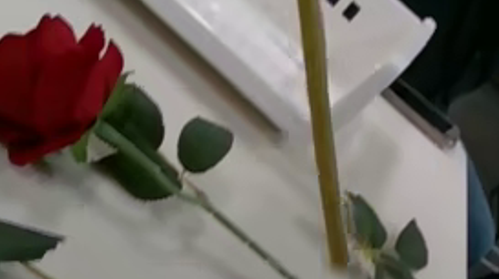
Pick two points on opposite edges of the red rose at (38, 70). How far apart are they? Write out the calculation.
True size: about 6.4 cm
Edge pixels: (10, 34), (85, 131)
Size in pixels = sqrt((85 - 10)^2 + (131 - 34)^2) = 123 px
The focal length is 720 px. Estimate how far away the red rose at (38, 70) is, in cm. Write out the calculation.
Distance from the camera = focal length * true size / size in pixels = 720 * 6.4 / 123 = 37.5 cm
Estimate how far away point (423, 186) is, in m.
0.768
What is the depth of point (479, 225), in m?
1.529
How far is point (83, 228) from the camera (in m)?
0.386
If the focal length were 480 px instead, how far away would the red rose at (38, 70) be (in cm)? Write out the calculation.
Distance from the camera = focal length * true size / size in pixels = 480 * 6.4 / 123 = 25.0 cm
